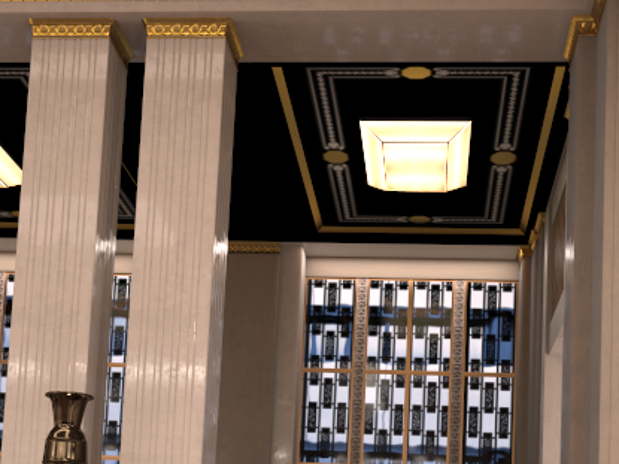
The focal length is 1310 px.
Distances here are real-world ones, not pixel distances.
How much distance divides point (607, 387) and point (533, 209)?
683cm

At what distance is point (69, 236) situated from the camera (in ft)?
37.6

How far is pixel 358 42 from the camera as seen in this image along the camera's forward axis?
12.2m

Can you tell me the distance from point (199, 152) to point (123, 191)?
18.3 ft

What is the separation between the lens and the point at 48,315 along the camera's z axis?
11274 mm

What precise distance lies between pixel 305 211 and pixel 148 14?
547 centimetres

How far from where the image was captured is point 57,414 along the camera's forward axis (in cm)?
963

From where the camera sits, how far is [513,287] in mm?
18517

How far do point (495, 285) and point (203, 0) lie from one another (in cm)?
807

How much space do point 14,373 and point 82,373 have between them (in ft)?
1.98

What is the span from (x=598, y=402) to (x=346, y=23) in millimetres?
4055

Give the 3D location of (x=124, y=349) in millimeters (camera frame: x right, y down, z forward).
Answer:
(-2647, 1672, 18756)

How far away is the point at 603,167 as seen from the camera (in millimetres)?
10564

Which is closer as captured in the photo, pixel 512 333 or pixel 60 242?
pixel 60 242

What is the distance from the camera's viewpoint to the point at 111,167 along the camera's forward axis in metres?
12.0

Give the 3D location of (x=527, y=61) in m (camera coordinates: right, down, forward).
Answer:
(1.98, -1.51, 12.48)

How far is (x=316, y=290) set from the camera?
18762mm

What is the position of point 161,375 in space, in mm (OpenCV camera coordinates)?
(-1245, 1197, 11030)

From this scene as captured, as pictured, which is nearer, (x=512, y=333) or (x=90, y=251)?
(x=90, y=251)

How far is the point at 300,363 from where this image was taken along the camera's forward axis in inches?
722
